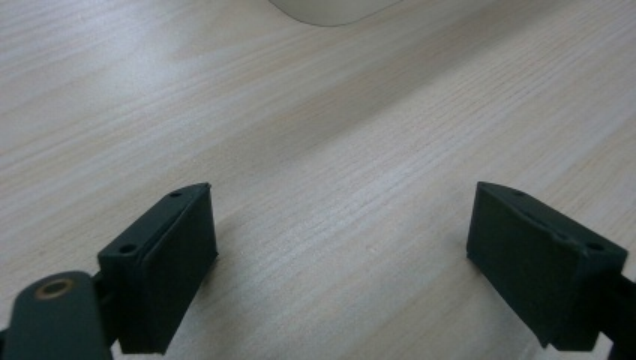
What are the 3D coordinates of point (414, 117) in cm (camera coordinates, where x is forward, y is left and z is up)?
(13.0, -3.9, 2.5)

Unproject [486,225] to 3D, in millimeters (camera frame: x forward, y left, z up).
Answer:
(83, -43, -12)

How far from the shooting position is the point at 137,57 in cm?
14.5

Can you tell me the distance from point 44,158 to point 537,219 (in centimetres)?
15.6

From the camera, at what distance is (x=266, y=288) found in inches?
3.86

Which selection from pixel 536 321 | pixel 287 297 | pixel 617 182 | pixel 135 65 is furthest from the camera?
pixel 135 65

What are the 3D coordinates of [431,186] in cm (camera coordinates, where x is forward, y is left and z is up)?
(11.6, -4.0, -0.2)

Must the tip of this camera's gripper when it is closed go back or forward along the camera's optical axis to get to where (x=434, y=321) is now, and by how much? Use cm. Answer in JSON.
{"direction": "back", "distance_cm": 1.9}

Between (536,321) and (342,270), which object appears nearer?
(536,321)

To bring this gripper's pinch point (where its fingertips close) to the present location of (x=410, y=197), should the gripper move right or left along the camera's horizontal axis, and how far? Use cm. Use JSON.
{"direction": "right", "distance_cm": 2.3}

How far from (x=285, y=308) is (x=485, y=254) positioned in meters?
0.058

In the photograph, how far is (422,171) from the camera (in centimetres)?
11.9

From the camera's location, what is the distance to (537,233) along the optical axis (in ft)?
0.215

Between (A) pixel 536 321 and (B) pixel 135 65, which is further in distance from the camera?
(B) pixel 135 65

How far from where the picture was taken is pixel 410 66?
5.67 inches

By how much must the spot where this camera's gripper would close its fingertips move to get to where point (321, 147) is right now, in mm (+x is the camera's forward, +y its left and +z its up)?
(9, 8, 20)

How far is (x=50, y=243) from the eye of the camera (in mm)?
104

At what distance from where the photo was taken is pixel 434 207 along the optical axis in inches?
4.40

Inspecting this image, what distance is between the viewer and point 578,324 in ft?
0.199

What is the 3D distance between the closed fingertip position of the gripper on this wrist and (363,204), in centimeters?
0.6

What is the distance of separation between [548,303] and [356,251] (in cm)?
5.2

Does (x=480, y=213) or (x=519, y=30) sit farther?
(x=519, y=30)

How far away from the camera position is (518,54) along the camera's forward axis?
149 mm

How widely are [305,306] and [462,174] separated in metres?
0.072

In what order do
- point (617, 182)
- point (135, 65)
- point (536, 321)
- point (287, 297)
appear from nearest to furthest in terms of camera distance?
point (536, 321) → point (287, 297) → point (617, 182) → point (135, 65)

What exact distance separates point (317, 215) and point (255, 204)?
0.021m

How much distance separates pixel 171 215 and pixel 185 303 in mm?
20
